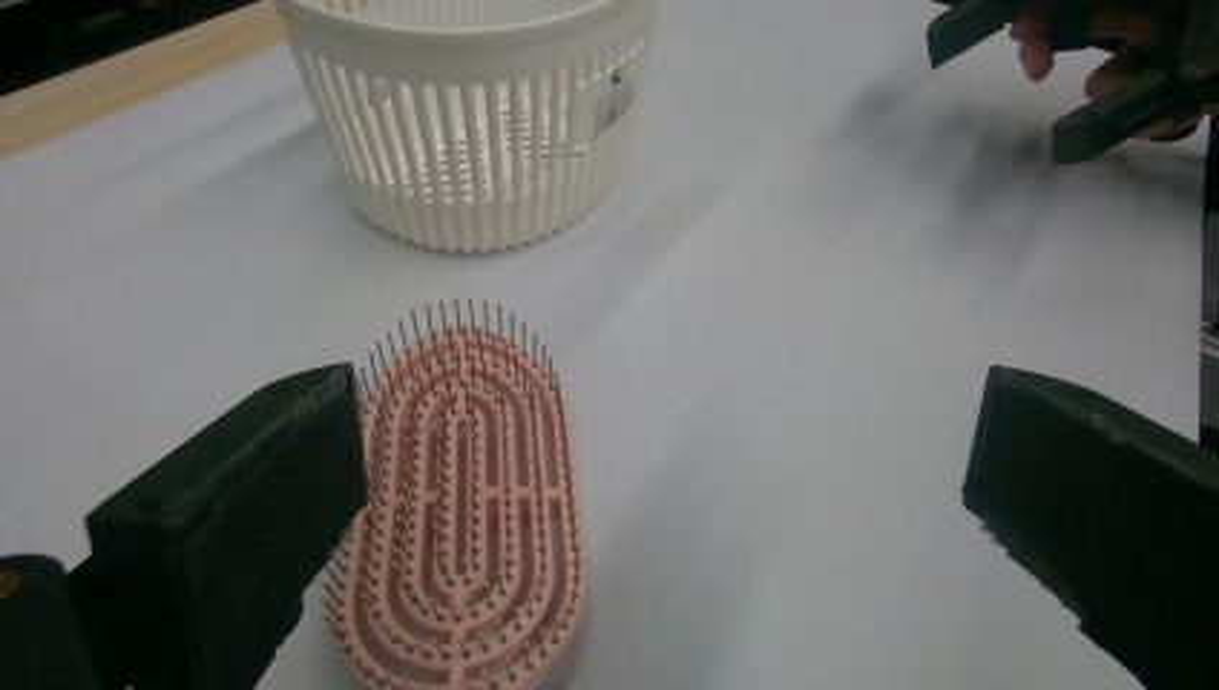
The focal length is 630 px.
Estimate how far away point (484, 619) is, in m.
0.17
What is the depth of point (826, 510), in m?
0.22
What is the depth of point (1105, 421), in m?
0.07
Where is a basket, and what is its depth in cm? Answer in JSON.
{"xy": [475, 93], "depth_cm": 22.0}
